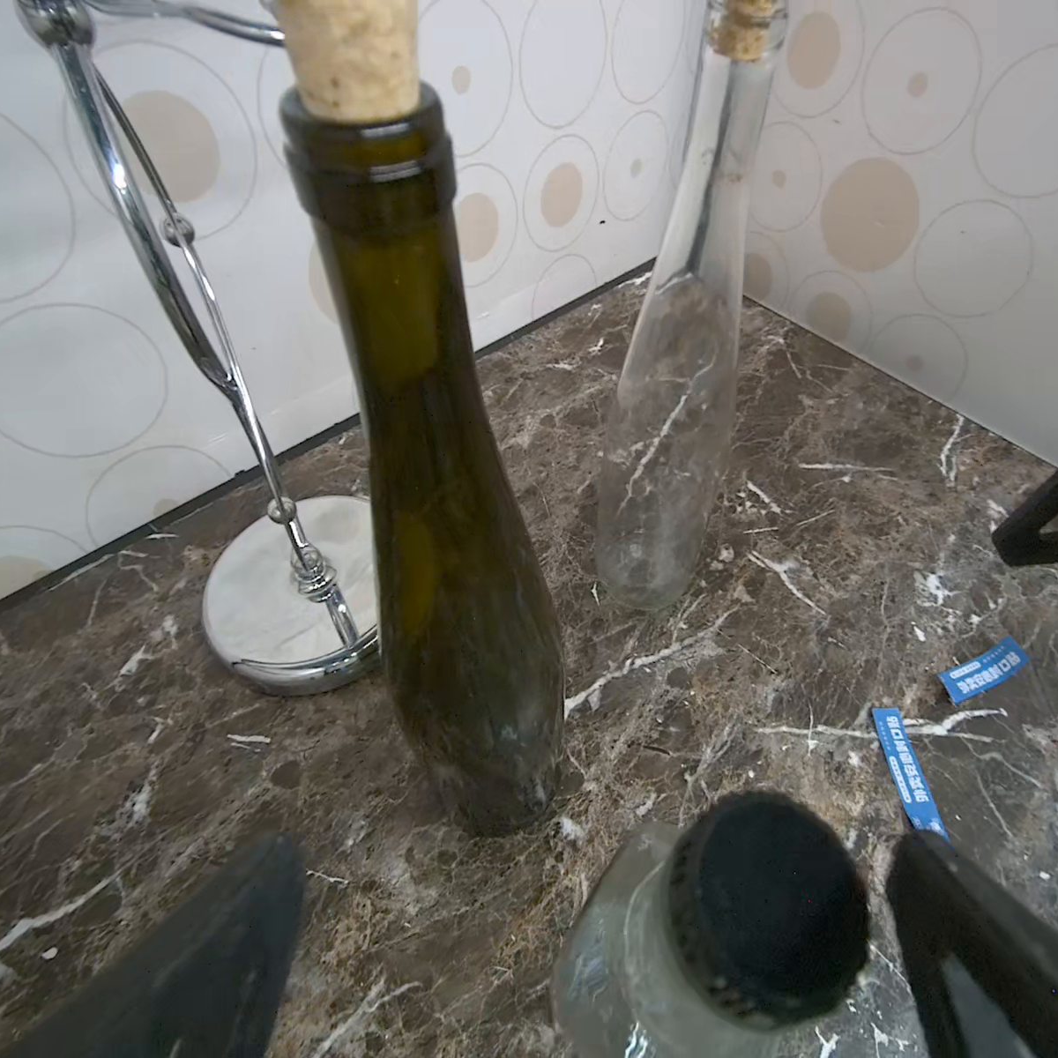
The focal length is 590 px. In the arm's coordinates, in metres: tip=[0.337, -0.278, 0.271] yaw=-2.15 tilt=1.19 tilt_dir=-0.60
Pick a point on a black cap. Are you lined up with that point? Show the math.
Black cap: pixel (767, 903)
Going straight down, the gripper lands at: (568, 1009)
Error right in the image: about 0.024 m
Error up in the image: about -0.007 m, ignoring height (the point only appears above the landing spot because of the viewpoint)
Image right, in the arm's axes = (cos(yaw), sin(yaw)) = (cos(-2.15), sin(-2.15)) = (-0.547, -0.837)
Image up, in the arm's axes = (-sin(yaw), cos(yaw)) = (0.837, -0.547)
Move = error right * image right + error up * image up = 0.024 * (-0.547, -0.837) + (-0.007) * (0.837, -0.547) = (-0.019, -0.016) m
New position = tip + move = (0.337, -0.278) + (-0.019, -0.016) = (0.318, -0.294) m
Distance to move = sqrt((-0.019)^2 + (-0.016)^2) = 0.025 m
Lined up (within 0.02 m)? 0.025 >= 0.02, so no
